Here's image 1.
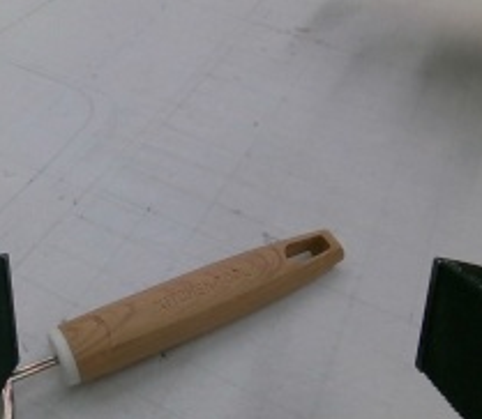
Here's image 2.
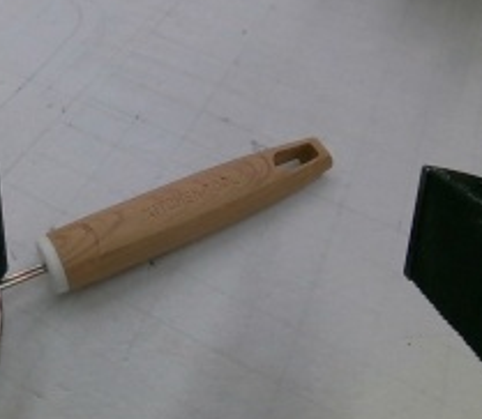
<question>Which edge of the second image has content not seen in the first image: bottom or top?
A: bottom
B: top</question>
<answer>A</answer>
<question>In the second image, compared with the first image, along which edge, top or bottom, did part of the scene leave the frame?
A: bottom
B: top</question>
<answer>B</answer>
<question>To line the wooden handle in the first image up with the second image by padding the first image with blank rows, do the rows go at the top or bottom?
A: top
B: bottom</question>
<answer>B</answer>
